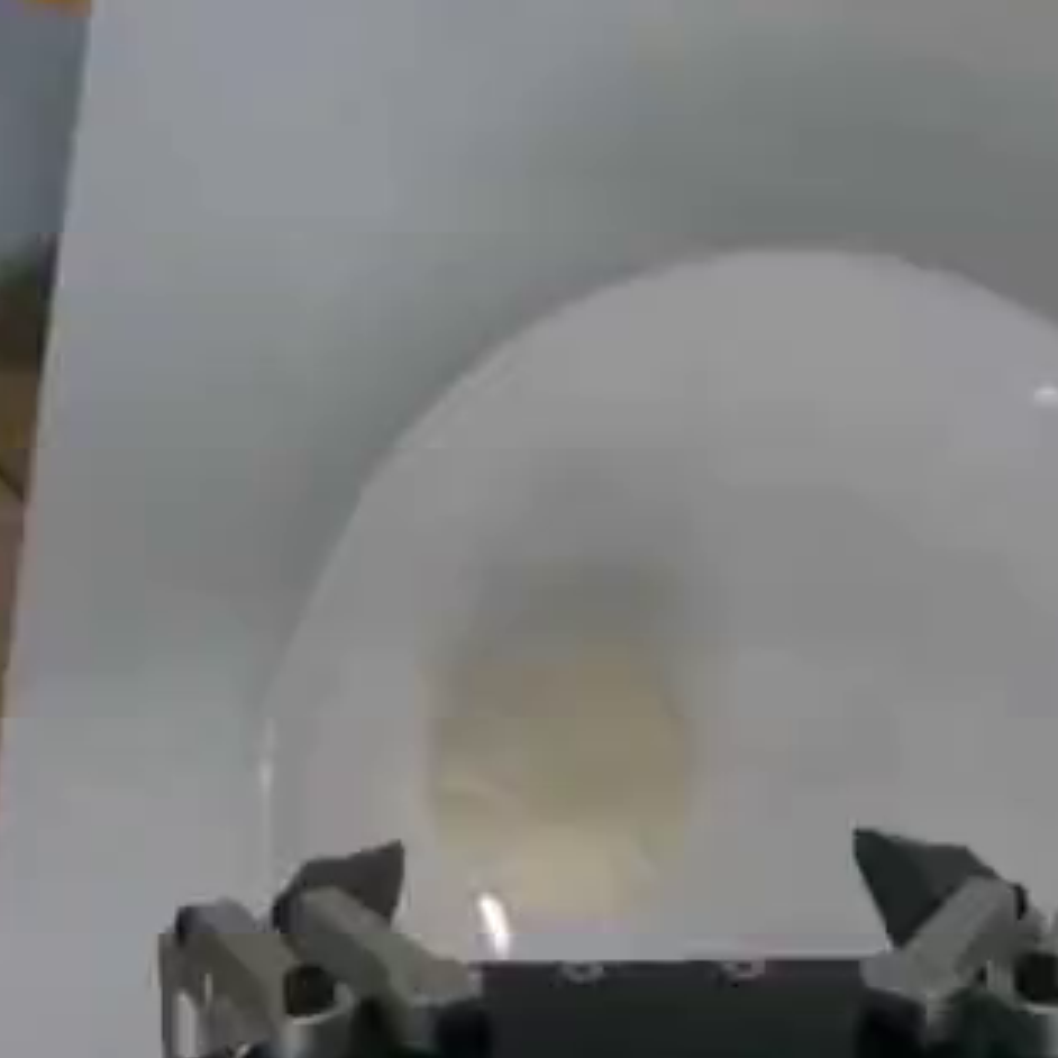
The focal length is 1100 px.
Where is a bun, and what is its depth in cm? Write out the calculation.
Location: (561, 746)
Edge pixels: (561, 638), (561, 914)
Size in the image = 914 - 638 = 276 px
Actual size ≈ 8.3 cm
Distance from the camera = focal length * actual size / size in the image = 1100 * 8.3 / 276 = 33.1 cm
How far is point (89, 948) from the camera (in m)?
0.313
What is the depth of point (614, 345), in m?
0.300
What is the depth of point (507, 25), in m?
0.313
